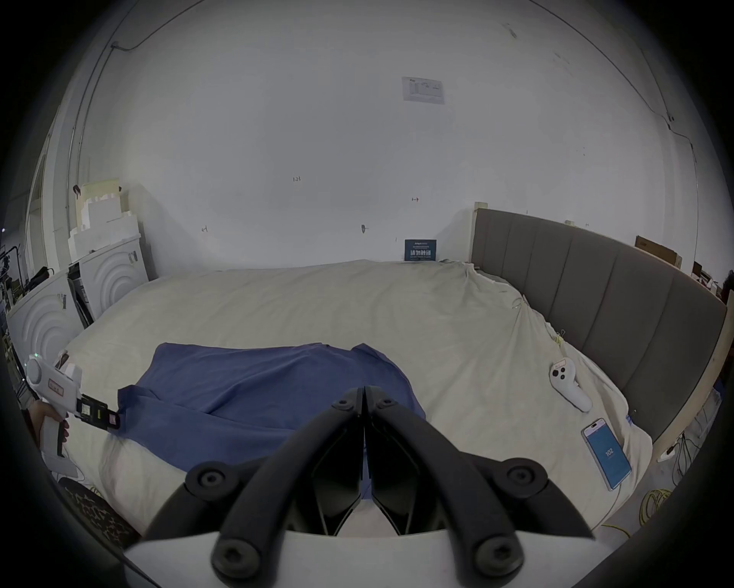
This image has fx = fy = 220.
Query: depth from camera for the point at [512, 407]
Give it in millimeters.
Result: 302 millimeters, roughly.
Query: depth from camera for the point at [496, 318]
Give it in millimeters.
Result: 552 millimeters, roughly.
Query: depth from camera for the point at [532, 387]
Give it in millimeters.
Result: 328 millimeters, roughly.
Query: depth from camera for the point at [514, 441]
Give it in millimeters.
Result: 244 millimeters, roughly.
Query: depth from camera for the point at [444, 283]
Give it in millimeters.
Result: 799 millimeters, roughly.
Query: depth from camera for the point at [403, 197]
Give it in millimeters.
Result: 1045 millimeters, roughly.
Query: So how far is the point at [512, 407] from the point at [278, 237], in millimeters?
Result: My estimate is 1222 millimeters.
